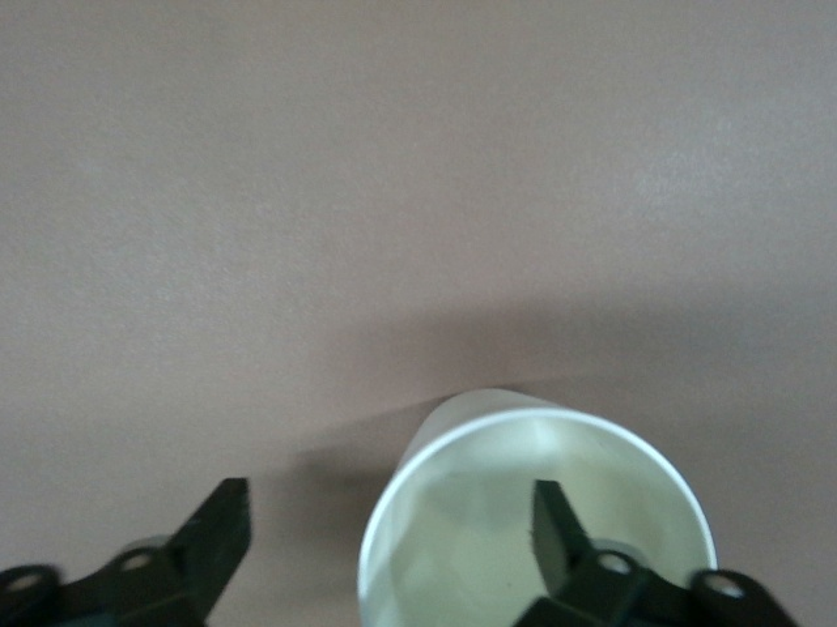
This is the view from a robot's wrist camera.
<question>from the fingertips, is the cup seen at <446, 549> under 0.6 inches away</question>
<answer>No.</answer>
